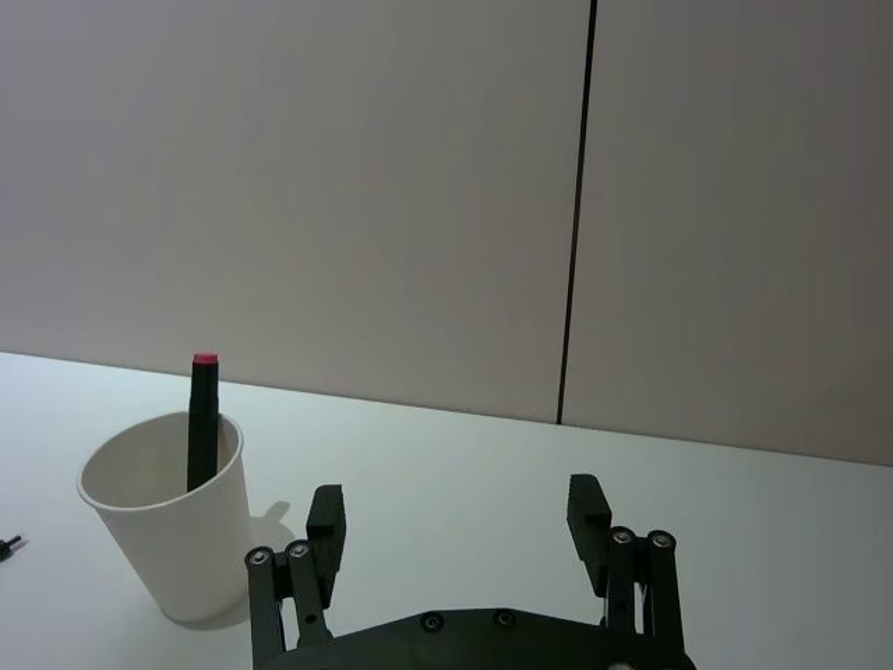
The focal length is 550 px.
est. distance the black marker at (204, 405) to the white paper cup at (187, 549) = 8.6 centimetres
